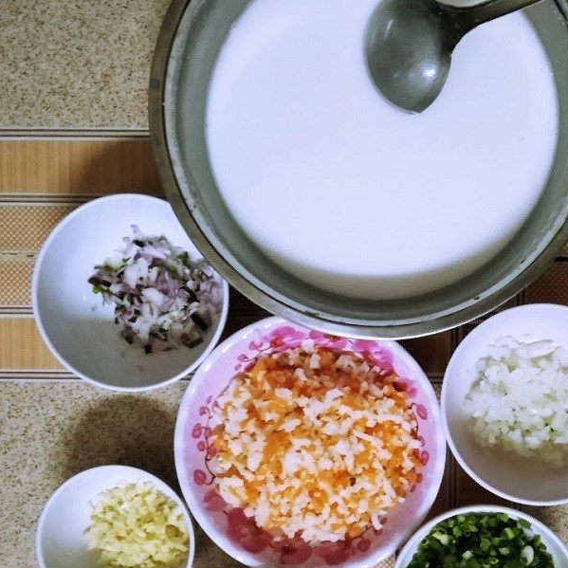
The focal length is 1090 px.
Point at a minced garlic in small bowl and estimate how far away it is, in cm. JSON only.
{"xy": [116, 542], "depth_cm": 62.3}
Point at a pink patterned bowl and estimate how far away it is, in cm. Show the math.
Position in the image: (243, 526)
Edges: (180, 412), (429, 509)
Span in pixels = √((429 − 180)² + (509 − 412)²) = 267 px
Physical span ≈ 14.9 cm
Depth = focal length × physical span ÷ span in pixels = 1090 × 14.9 ÷ 267 = 60.8 cm
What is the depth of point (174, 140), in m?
0.53
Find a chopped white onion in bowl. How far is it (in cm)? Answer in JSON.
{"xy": [530, 401], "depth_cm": 61.3}
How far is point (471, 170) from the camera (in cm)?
54.4
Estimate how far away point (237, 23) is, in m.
0.55
